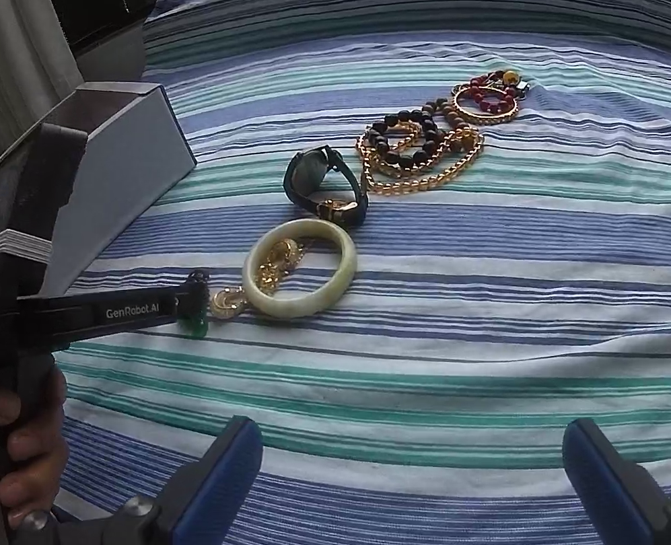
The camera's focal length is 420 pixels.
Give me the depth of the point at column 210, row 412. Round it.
~23 centimetres
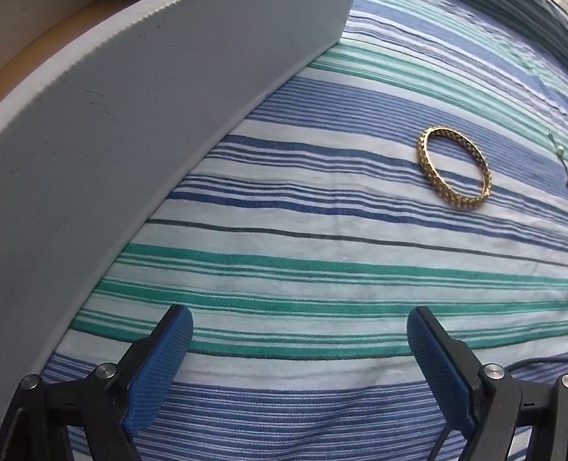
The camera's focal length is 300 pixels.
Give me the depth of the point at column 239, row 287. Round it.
~14 centimetres
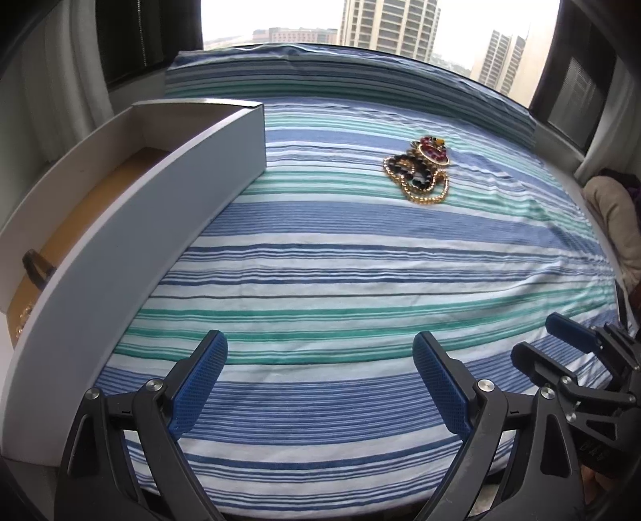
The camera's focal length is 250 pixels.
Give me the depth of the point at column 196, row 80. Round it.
~45 centimetres
